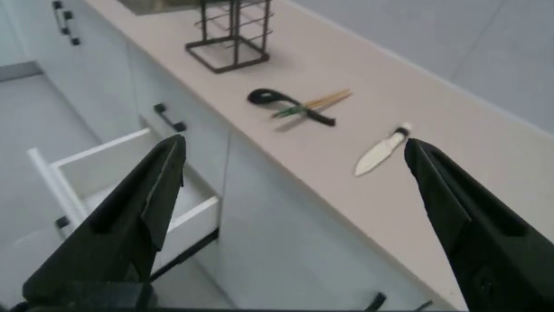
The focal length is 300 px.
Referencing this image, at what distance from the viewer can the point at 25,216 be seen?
41.57 inches

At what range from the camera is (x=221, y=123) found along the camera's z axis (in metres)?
0.494

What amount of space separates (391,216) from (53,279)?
40.8 cm

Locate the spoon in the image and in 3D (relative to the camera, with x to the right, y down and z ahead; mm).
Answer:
(272, 99), at (-9, -102, 528)

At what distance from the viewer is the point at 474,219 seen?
0.275ft

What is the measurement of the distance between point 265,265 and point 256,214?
0.513 ft

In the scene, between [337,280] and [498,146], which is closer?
[337,280]

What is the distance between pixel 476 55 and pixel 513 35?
2.91 inches

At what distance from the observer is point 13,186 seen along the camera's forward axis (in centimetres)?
112.1

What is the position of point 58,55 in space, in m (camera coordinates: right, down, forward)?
(-0.829, -0.380, 1.099)

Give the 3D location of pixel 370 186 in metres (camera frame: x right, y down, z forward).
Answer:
(0.140, 0.046, 0.442)

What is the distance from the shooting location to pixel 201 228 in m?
0.709

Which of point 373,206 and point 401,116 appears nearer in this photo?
point 373,206

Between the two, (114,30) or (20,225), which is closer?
(114,30)

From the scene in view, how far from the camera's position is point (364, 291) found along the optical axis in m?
0.464

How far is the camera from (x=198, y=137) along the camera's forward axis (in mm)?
583

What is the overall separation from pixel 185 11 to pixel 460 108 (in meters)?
0.723

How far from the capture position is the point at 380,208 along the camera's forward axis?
1.366 feet
